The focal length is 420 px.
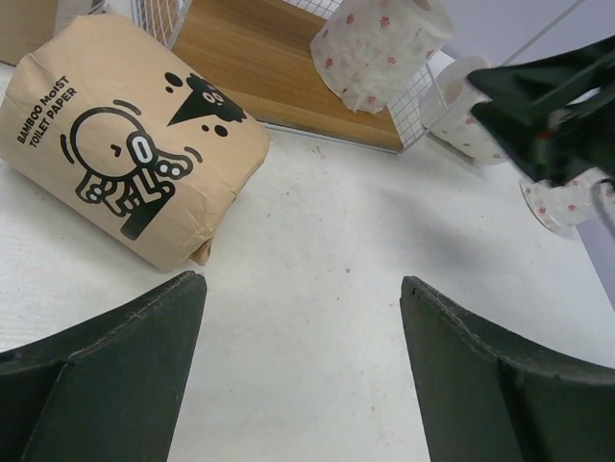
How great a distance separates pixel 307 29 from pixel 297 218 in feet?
0.860

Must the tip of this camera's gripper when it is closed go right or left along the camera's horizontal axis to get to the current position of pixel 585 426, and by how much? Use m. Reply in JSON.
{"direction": "right", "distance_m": 0.037}

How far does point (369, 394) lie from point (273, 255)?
13.2 cm

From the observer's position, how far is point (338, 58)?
1.400ft

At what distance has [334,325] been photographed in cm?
33.3

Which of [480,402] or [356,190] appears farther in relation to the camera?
[356,190]

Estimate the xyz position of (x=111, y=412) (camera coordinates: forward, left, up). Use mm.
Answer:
(85, 40, -37)

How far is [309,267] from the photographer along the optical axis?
34.6 centimetres

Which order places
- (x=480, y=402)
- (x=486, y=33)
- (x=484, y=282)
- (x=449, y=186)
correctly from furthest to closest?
(x=486, y=33), (x=449, y=186), (x=484, y=282), (x=480, y=402)

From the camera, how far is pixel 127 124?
0.654 feet

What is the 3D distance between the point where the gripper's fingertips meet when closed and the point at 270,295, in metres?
0.168

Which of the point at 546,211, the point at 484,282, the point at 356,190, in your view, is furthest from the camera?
the point at 546,211

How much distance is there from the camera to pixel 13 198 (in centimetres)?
24.3

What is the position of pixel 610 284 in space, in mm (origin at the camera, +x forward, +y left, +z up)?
(709, -530, -93)

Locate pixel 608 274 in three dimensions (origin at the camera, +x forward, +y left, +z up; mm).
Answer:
(715, -531, -77)

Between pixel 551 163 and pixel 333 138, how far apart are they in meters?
0.213

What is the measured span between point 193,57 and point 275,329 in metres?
0.240

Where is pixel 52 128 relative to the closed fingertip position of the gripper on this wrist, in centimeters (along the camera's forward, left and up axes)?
(4.5, 11.6, 6.6)

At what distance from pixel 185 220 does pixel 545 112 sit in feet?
0.810

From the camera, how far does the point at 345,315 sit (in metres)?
0.344

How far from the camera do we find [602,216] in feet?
2.435

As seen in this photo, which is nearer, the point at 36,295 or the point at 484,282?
the point at 36,295

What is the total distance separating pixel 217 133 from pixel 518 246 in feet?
1.646

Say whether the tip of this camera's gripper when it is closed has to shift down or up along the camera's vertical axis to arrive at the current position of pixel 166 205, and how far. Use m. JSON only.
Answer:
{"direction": "up", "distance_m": 0.031}

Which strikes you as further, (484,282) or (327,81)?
(484,282)

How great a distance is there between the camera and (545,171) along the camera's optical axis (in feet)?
1.013

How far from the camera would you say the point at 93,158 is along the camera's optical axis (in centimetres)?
20.0
